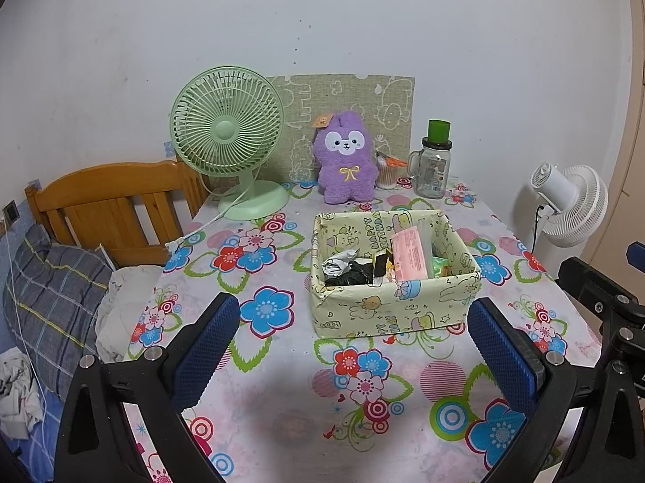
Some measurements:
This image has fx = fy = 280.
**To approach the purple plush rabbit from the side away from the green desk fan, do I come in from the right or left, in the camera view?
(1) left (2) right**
2

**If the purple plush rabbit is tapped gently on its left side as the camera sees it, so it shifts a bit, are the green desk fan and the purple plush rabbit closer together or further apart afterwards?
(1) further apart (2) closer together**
1

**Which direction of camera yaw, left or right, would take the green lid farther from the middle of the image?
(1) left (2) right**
1

